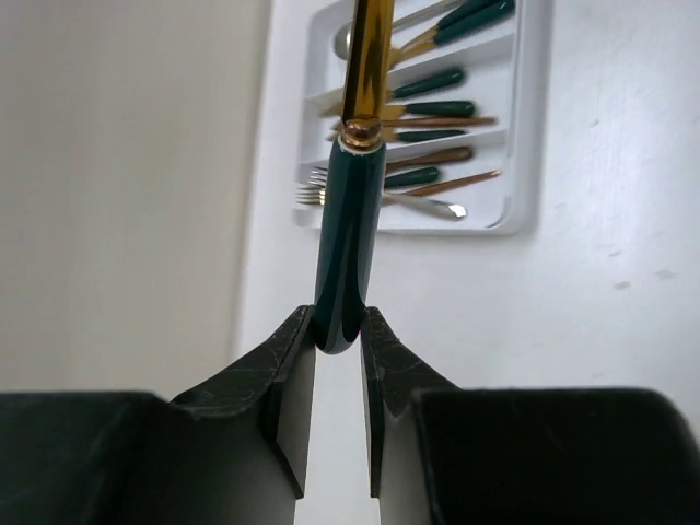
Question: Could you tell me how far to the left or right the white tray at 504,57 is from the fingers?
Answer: right: 14.3 cm

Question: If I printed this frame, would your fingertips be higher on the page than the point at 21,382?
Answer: yes

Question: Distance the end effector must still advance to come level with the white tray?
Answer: 30.4 cm

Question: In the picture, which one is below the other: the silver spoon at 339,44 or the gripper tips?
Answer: the gripper tips

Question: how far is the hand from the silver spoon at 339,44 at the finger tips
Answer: 44.9 cm

